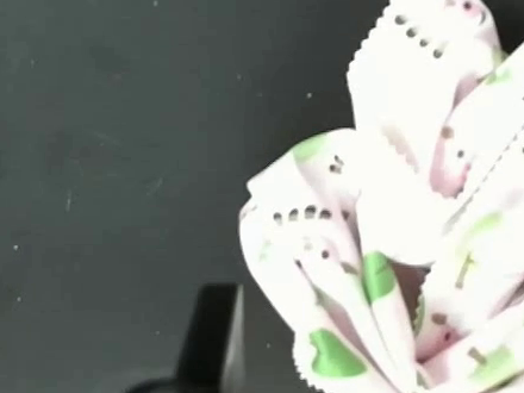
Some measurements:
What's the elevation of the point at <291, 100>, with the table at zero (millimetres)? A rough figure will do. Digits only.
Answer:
0
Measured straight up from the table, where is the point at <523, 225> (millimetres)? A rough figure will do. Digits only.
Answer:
45
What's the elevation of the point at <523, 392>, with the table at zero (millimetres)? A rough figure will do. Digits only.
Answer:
56
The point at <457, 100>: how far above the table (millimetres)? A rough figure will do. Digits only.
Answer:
33
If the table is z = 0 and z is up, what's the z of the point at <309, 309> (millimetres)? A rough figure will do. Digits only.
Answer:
53
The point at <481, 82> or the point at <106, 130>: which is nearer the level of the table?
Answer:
point at <106, 130>
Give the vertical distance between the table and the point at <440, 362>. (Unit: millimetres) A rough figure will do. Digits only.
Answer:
53
